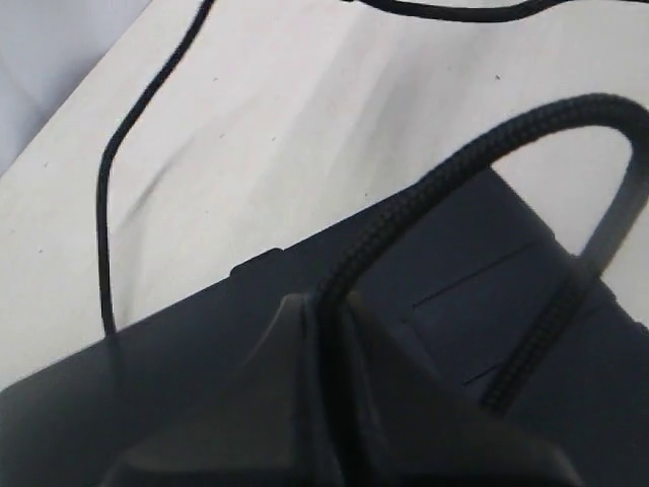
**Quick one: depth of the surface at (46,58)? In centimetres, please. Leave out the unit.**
43.0

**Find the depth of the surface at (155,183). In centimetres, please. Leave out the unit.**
37.3

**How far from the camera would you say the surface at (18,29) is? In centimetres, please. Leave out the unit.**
39.5

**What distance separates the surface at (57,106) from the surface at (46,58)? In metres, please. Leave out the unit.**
0.042

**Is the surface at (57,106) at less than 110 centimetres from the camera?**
yes

